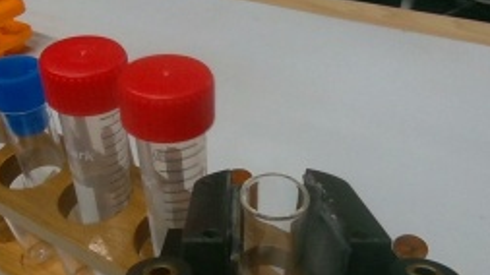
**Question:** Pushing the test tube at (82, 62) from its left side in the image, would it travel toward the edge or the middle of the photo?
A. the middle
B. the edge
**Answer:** A

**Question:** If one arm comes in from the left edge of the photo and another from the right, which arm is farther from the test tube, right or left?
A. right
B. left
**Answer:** A

